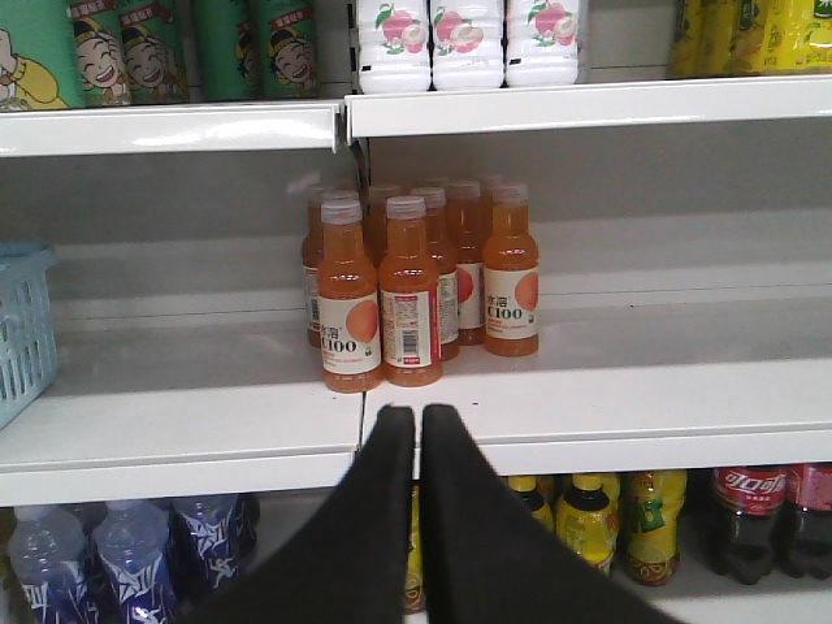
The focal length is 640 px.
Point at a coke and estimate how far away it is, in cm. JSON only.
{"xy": [749, 493], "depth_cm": 74.8}
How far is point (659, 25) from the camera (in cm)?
78.9
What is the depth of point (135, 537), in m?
0.67
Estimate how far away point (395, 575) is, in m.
0.07
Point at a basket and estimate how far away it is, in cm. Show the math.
Position in the image: (27, 337)
Edge pixels: (28, 243), (28, 404)
Apparent size = 404 - 243 = 161 px
Actual size ≈ 17.1 cm
Depth = focal length * actual size / apparent size = 640 * 17.1 / 161 = 68.0 cm
